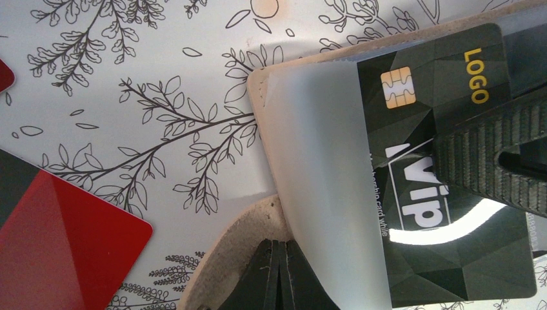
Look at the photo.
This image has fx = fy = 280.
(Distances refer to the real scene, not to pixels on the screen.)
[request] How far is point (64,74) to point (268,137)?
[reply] 6.1 cm
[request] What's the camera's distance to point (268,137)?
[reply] 8.9 cm
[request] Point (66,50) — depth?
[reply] 7.7 cm
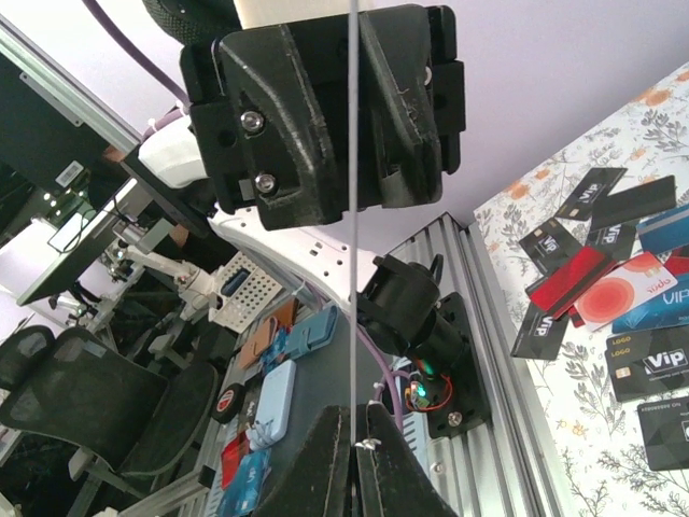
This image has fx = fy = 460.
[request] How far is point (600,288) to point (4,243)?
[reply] 397.7 cm
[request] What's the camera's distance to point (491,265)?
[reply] 61.2 cm
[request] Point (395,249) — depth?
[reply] 83.2 cm
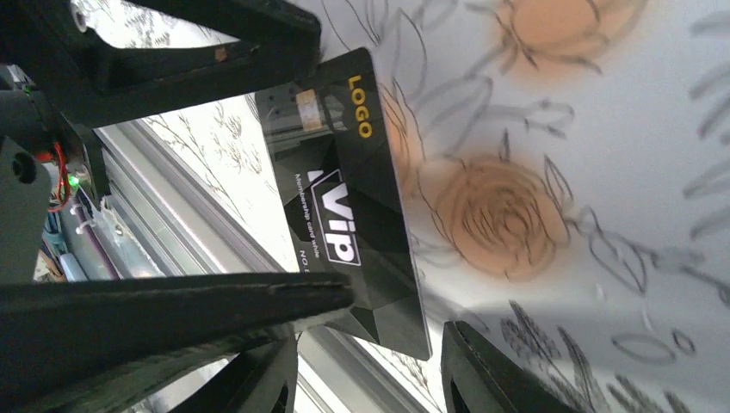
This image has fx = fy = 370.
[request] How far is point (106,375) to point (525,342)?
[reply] 7.7 cm
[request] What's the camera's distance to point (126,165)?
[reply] 24.2 cm
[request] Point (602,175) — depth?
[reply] 6.2 cm
